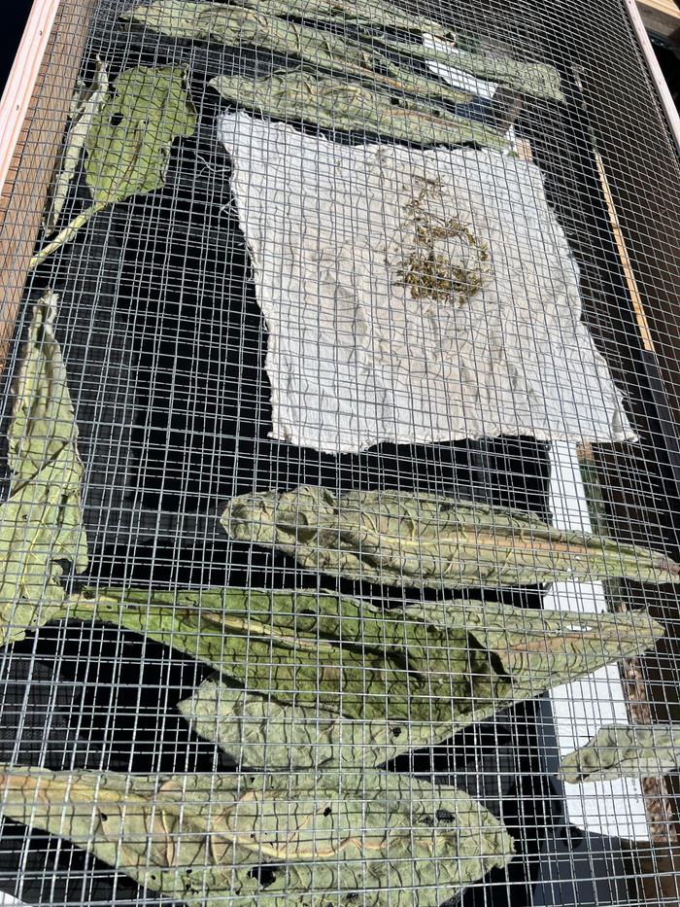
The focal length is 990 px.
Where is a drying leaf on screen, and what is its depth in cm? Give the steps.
Position in the image: (378, 646)
Edges: (72, 612), (650, 646)
Apparent size = sqrt((650 - 72)^2 + (646 - 612)^2) = 579 px
Real size ≈ 33.5 cm
Depth = focal length * real size / apparent size = 990 * 33.5 / 579 = 57.3 cm
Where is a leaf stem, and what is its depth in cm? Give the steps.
Position in the image: (67, 233)
Edges: (28, 268), (107, 201)
Apparent size = sqrt((107 - 28)^2 + (268 - 201)^2) = 104 px
Real size ≈ 6.7 cm
Depth = focal length * real size / apparent size = 990 * 6.7 / 104 = 63.8 cm
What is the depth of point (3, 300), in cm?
58.2
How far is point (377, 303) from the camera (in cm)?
66.9
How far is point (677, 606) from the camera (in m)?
0.64
